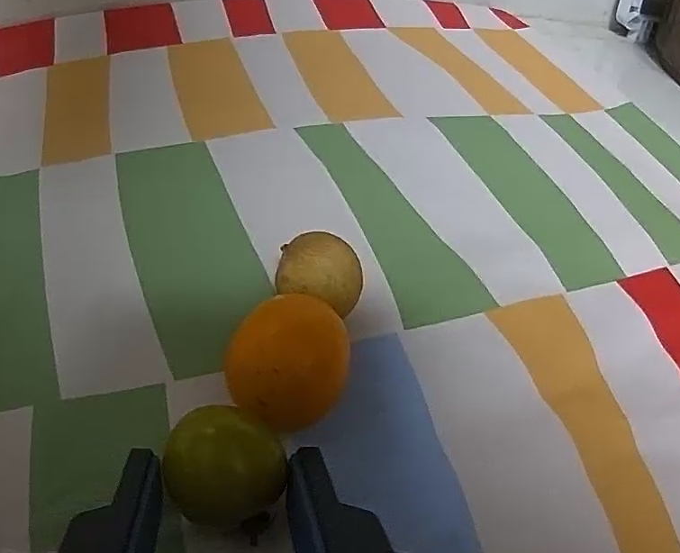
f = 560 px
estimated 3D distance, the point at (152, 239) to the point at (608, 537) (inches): 6.7
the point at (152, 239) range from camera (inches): 7.1
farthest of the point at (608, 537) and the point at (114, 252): point at (114, 252)
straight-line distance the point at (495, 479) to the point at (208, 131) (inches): 7.1
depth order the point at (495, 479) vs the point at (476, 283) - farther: point at (476, 283)
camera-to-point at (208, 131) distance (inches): 9.1
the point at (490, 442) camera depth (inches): 5.7
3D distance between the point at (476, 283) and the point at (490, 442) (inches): 2.4
